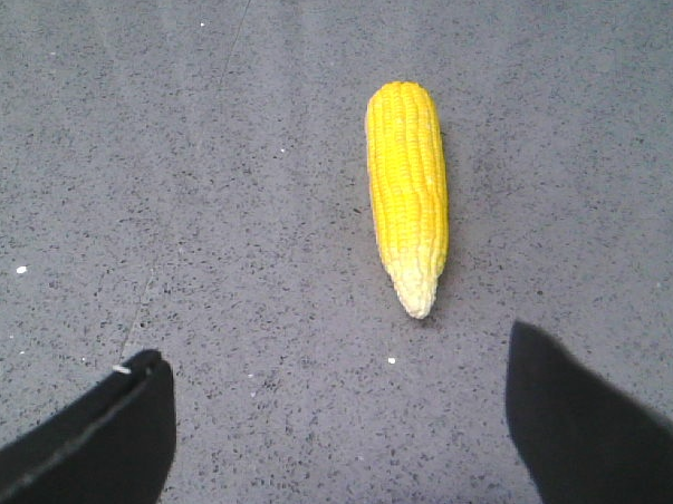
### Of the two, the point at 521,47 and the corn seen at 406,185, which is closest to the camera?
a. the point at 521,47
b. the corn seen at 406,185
b

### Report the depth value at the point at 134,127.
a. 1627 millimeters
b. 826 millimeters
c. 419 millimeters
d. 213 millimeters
c

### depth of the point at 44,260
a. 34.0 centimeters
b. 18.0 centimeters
a

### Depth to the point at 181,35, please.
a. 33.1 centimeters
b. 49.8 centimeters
b

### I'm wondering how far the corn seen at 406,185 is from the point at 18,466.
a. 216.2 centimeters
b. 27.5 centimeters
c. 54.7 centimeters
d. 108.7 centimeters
b

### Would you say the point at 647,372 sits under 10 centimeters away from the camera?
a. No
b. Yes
a

